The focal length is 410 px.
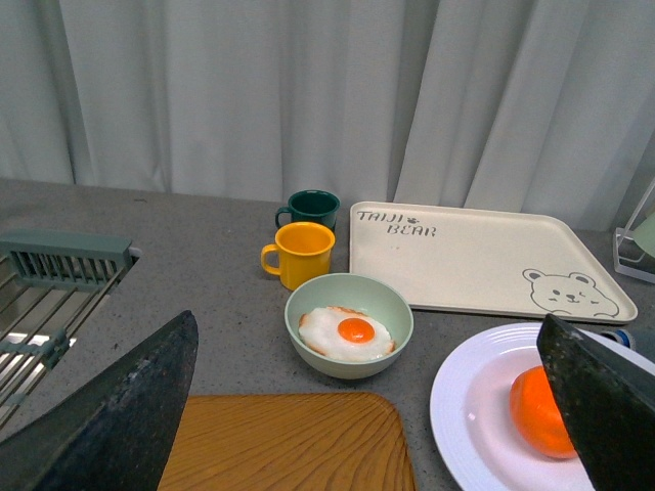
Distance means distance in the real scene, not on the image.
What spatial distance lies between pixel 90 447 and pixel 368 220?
0.669m

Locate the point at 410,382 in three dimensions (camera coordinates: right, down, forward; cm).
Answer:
(8.9, 13.9, 43.3)

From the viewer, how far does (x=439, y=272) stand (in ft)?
1.958

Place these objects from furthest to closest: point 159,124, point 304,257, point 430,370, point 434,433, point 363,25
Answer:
1. point 159,124
2. point 363,25
3. point 304,257
4. point 430,370
5. point 434,433

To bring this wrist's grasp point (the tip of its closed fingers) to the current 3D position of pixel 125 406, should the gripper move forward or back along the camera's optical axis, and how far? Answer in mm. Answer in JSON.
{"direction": "back", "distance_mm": 33}

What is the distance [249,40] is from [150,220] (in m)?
0.330

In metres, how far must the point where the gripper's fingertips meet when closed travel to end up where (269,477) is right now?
0.284

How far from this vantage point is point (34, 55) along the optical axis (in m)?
0.649

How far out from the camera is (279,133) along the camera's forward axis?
2.239 ft

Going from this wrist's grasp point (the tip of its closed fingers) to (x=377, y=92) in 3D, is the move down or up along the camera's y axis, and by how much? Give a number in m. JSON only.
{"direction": "up", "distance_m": 0.263}

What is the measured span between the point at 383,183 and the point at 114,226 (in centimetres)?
45.8

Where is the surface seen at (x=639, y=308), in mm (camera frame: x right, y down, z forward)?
(431, 79, 558)

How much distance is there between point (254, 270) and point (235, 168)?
23.3cm

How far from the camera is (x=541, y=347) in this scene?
0.099 metres

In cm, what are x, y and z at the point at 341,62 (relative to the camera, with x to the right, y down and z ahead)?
(2.2, -28.4, 61.2)

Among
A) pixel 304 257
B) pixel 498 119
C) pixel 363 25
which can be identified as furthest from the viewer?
pixel 498 119

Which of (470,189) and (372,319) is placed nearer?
(372,319)

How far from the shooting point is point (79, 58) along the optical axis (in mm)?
628

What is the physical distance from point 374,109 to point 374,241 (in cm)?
20.8

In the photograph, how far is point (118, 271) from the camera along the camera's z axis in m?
0.610

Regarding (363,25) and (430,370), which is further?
(363,25)

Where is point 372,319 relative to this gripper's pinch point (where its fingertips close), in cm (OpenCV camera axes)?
(4.2, 6.1, 37.4)

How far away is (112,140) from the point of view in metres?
0.709

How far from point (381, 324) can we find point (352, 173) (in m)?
0.328

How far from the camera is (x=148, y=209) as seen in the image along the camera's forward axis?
718mm

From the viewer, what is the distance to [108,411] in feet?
0.216

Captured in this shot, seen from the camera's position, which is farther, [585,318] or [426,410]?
[585,318]
